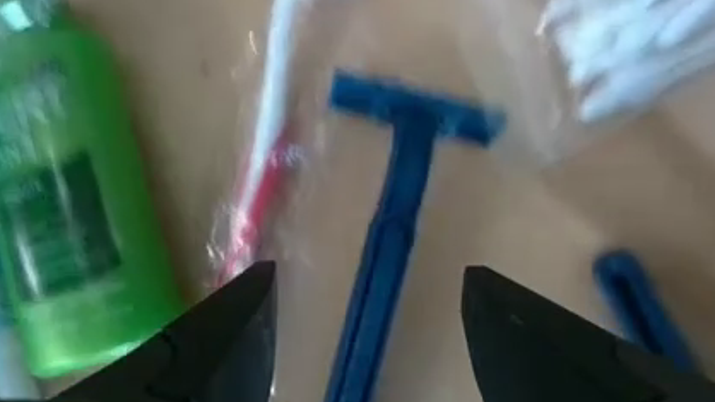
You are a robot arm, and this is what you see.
From the fingertips, the distance to the green bottle seen at (59, 216) comes to 7.3cm.
